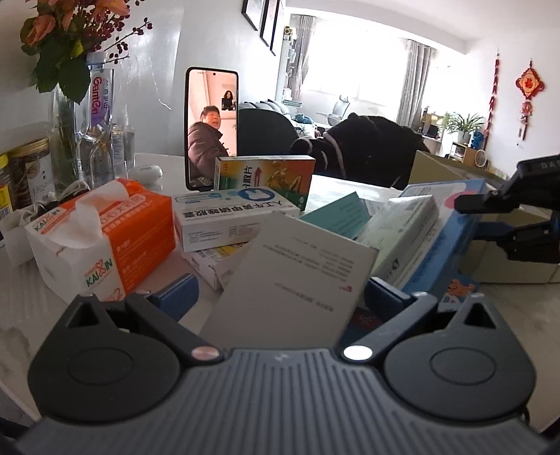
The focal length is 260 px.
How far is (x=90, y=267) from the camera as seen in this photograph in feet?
0.479

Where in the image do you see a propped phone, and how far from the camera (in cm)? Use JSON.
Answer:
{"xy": [212, 130], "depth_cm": 31.6}

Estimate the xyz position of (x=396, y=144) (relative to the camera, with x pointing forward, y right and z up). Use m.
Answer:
(1.037, 0.502, 0.314)

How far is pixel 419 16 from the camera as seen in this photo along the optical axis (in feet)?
8.525

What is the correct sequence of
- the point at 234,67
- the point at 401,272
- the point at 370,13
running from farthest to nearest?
1. the point at 370,13
2. the point at 234,67
3. the point at 401,272

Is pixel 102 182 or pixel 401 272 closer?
pixel 401 272

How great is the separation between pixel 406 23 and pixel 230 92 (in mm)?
4159

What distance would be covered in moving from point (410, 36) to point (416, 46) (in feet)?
2.388

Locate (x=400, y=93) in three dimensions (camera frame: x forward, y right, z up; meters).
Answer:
(4.111, 2.217, 2.294)

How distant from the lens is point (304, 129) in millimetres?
3091

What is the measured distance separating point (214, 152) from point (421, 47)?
5189 millimetres

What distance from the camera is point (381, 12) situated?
9.056 feet

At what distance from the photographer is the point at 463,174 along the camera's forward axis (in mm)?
483

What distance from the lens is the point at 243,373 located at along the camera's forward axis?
0.052 m

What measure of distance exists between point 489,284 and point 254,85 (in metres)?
2.319

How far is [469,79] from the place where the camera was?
9.226 feet

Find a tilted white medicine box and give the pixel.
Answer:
(294, 277)

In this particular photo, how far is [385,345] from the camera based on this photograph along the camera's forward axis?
2.42 inches

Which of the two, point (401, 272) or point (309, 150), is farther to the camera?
point (309, 150)
